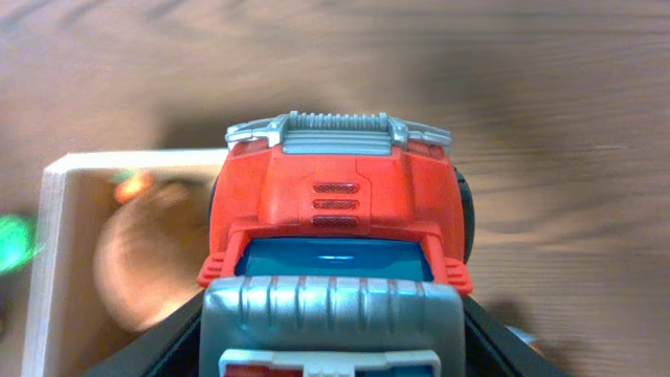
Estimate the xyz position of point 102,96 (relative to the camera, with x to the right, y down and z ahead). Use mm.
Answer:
(-257, -101, 377)

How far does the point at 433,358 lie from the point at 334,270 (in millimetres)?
26

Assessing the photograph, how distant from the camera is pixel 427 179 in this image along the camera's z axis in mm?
84

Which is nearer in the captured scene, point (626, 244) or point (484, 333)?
point (484, 333)

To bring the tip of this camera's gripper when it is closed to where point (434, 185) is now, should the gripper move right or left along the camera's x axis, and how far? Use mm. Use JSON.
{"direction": "right", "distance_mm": 26}

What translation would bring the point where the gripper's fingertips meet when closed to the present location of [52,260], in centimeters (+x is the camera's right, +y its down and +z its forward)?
(-19.8, 1.7, 14.4)

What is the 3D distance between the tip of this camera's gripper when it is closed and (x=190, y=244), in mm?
203

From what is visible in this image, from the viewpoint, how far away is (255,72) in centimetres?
35.1

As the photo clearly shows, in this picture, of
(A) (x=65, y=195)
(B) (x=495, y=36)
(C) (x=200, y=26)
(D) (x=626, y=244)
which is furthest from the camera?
(C) (x=200, y=26)

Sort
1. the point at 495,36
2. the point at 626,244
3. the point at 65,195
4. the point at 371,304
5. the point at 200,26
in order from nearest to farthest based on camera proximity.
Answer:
the point at 371,304 → the point at 65,195 → the point at 626,244 → the point at 495,36 → the point at 200,26

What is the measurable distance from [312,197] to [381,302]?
2.8cm

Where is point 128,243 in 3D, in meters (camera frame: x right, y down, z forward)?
(-0.156, 0.043, 0.258)

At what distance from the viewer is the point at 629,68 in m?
0.296

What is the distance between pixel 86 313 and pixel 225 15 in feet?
1.021

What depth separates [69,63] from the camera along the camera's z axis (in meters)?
0.389

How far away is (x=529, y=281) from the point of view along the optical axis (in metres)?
0.289

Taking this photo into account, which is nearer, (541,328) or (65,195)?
(65,195)

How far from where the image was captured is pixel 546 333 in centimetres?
28.2

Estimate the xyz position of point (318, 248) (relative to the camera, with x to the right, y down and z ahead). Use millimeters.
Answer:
(-3, 14, 78)

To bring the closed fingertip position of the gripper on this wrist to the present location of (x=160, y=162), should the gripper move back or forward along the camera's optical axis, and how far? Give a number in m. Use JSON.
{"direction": "forward", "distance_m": 0.153}

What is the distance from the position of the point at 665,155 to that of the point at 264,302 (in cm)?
37.0

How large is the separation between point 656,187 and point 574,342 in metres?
0.147

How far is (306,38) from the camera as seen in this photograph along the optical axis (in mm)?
347

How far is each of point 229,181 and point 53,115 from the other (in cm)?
42.5

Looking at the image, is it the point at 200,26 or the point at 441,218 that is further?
the point at 200,26

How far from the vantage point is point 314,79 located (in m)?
0.340

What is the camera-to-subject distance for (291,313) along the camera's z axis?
0.064 metres
